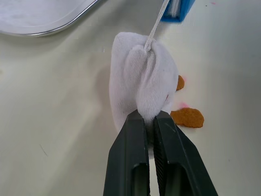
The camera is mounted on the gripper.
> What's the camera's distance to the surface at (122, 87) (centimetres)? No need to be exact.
About 9 cm.
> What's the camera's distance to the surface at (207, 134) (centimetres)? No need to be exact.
About 14 cm.
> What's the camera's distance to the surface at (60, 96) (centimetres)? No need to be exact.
About 15 cm.
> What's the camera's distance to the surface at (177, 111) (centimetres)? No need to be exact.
About 14 cm.
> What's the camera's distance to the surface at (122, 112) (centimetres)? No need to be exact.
About 10 cm.
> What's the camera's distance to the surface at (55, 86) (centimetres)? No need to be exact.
About 15 cm.
